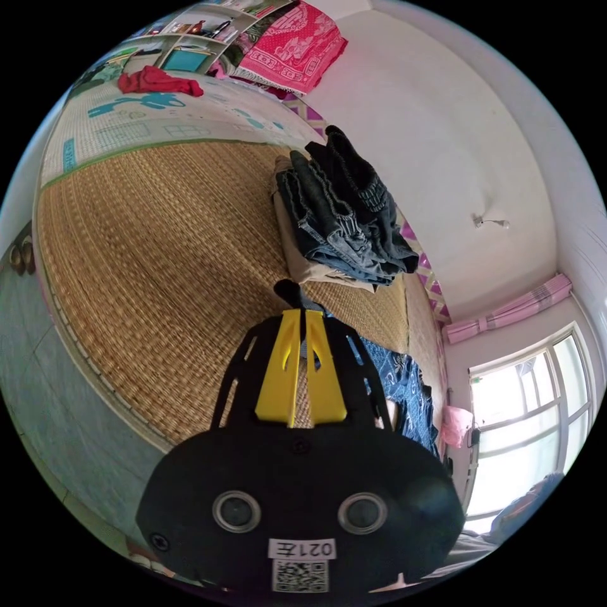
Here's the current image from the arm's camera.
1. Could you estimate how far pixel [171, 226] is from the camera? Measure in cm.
Roughly 19.3 cm
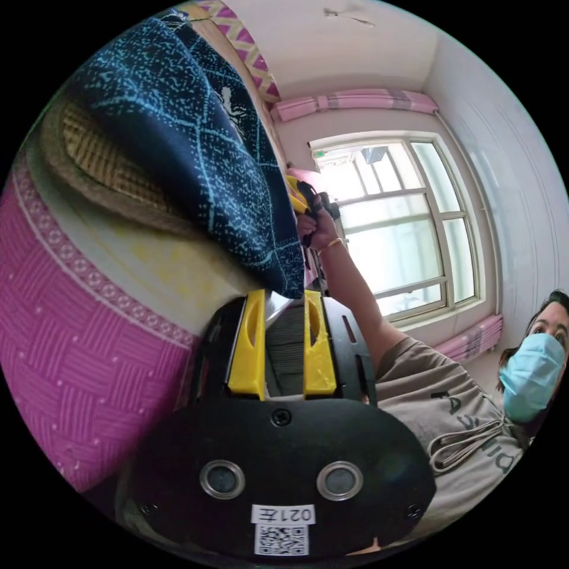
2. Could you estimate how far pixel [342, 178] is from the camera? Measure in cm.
Roughly 154.0 cm
